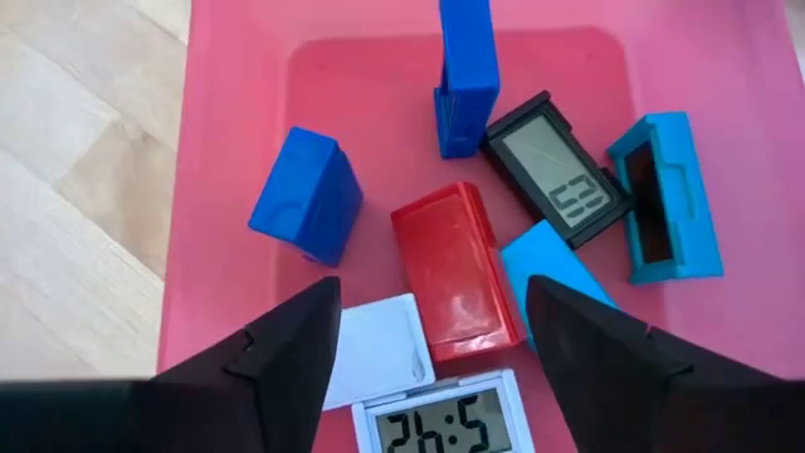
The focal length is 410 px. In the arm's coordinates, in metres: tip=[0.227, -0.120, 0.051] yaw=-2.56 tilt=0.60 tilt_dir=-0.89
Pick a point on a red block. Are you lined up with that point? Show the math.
Red block: pixel (443, 228)
Going straight down, the gripper lands at: (437, 301)
Error right in the picture ≈ 0.003 m
Error up in the picture ≈ 0.027 m
Picture right, in the arm's axes = (cos(yaw), sin(yaw)) = (cos(-2.56), sin(-2.56)) = (-0.836, -0.549)
Picture up, in the arm's axes = (-sin(yaw), cos(yaw)) = (0.549, -0.836)
Move = error right · picture right + error up · picture up = 0.003 · (-0.836, -0.549) + 0.027 · (0.549, -0.836) = (0.012, -0.024) m
Target = tip + move = (0.227, -0.120) + (0.012, -0.024) = (0.239, -0.144) m
Distance to move = √(0.012² + (-0.024)²) = 0.027 m
Lined up (within 0.02 m)? 0.027 ≥ 0.02, so no
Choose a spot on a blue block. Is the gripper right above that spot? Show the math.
Blue block: pixel (311, 196)
Going straight down, the gripper lands at: (437, 301)
Error right in the picture ≈ -0.037 m
Error up in the picture ≈ 0.029 m
Picture right, in the arm's axes = (cos(yaw), sin(yaw)) = (cos(-2.56), sin(-2.56)) = (-0.836, -0.549)
Picture up, in the arm's axes = (-sin(yaw), cos(yaw)) = (0.549, -0.836)
Move = error right · picture right + error up · picture up = -0.037 · (-0.836, -0.549) + 0.029 · (0.549, -0.836) = (0.047, -0.004) m
Target = tip + move = (0.227, -0.120) + (0.047, -0.004) = (0.274, -0.124) m
Distance to move = √(0.047² + (-0.004)²) = 0.047 m
Lined up (within 0.02 m)? 0.047 ≥ 0.02, so no
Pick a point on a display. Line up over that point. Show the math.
Display: pixel (571, 194)
Going straight down, the gripper lands at: (437, 301)
Error right in the picture ≈ 0.057 m
Error up in the picture ≈ 0.044 m
Picture right, in the arm's axes = (cos(yaw), sin(yaw)) = (cos(-2.56), sin(-2.56)) = (-0.836, -0.549)
Picture up, in the arm's axes = (-sin(yaw), cos(yaw)) = (0.549, -0.836)
Move = error right · picture right + error up · picture up = 0.057 · (-0.836, -0.549) + 0.044 · (0.549, -0.836) = (-0.023, -0.068) m
Target = tip + move = (0.227, -0.120) + (-0.023, -0.068) = (0.204, -0.188) m
Distance to move = √((-0.023)² + (-0.068)²) = 0.072 m
Lined up before moving (within 0.02 m)? 0.072 ≥ 0.02, so no
